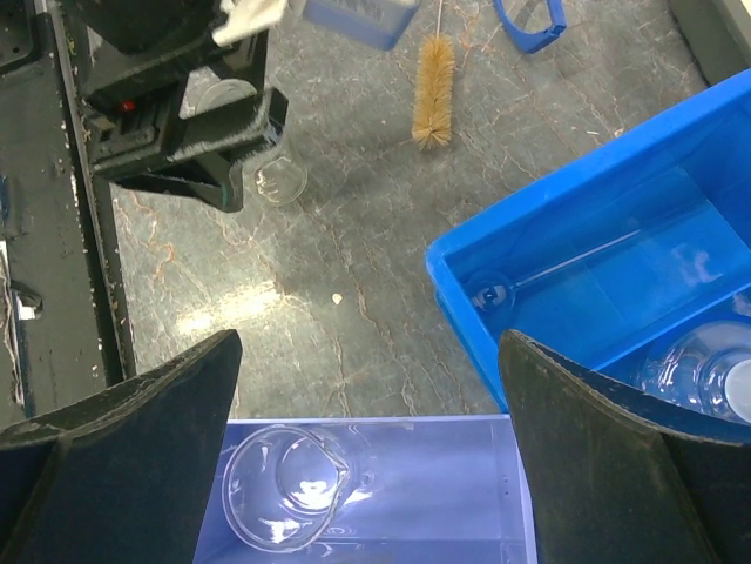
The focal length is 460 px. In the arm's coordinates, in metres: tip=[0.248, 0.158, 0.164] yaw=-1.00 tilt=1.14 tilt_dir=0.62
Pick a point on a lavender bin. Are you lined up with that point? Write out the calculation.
Lavender bin: pixel (469, 494)
Where the gripper would land if it went straight down: (394, 379)
Gap right in the image ≈ 0.044 m
Gap up in the image ≈ -0.067 m
Image right, in the arm's axes = (cos(yaw), sin(yaw)) = (cos(-1.00), sin(-1.00)) = (0.540, -0.841)
Image up, in the arm's axes = (-sin(yaw), cos(yaw)) = (0.841, 0.540)
Move = gap right * image right + gap up * image up = 0.044 * (0.540, -0.841) + (-0.067) * (0.841, 0.540) = (-0.033, -0.073) m
Target = tip + move = (0.248, 0.158) + (-0.033, -0.073) = (0.215, 0.085) m
Distance to move = sqrt((-0.033)^2 + (-0.073)^2) = 0.080 m
Lined up (within 0.02 m)? 0.080 >= 0.02, so no
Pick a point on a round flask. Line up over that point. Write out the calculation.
Round flask: pixel (698, 370)
Where the gripper would land if it went straight down: (394, 379)
Gap right in the image ≈ 0.150 m
Gap up in the image ≈ -0.003 m
Image right, in the arm's axes = (cos(yaw), sin(yaw)) = (cos(-1.00), sin(-1.00)) = (0.540, -0.841)
Image up, in the arm's axes = (-sin(yaw), cos(yaw)) = (0.841, 0.540)
Move = gap right * image right + gap up * image up = 0.150 * (0.540, -0.841) + (-0.003) * (0.841, 0.540) = (0.078, -0.128) m
Target = tip + move = (0.248, 0.158) + (0.078, -0.128) = (0.326, 0.030) m
Distance to move = sqrt(0.078^2 + (-0.128)^2) = 0.150 m
Lined up before the move (within 0.02 m)? 0.150 >= 0.02, so no
